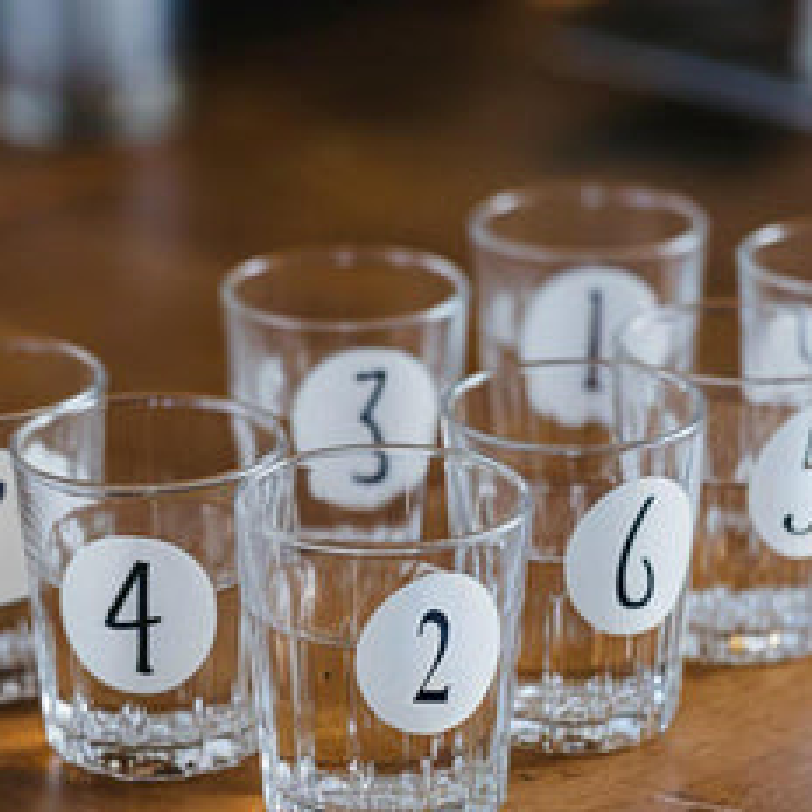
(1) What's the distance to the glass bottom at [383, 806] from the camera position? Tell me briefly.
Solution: 0.979 m from the camera.
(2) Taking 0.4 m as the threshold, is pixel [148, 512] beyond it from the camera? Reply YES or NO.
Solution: YES.
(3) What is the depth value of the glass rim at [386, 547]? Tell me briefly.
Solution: I'd say 0.944 m.
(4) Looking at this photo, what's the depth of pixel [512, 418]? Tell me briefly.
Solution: 1.074 m or so.
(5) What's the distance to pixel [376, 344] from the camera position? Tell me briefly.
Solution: Pixel [376, 344] sits about 1.114 m away.
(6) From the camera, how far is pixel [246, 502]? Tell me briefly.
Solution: Maybe 0.971 m.
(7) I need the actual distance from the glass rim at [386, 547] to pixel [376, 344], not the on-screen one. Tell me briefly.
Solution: 0.180 m or so.
